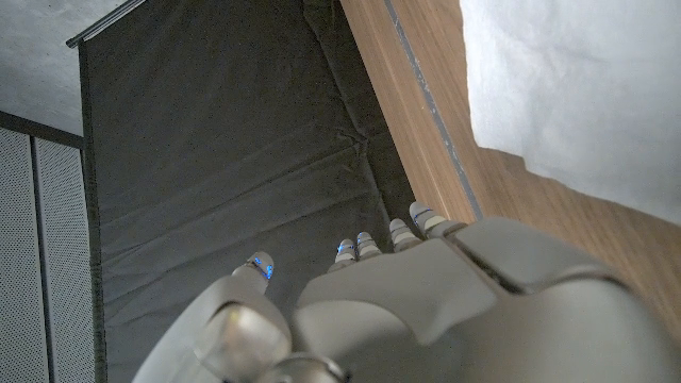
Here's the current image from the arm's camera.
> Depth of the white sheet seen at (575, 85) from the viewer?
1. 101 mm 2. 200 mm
1. 101 mm
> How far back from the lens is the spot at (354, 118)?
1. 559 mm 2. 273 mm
1. 559 mm
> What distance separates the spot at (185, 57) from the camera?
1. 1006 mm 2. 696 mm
2. 696 mm
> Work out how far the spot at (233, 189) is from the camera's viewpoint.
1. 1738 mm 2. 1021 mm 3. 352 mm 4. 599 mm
4. 599 mm
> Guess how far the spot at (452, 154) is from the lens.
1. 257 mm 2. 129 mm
1. 257 mm
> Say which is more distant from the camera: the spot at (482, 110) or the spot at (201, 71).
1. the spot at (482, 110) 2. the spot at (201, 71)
2. the spot at (201, 71)
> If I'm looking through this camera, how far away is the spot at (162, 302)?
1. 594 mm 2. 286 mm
1. 594 mm
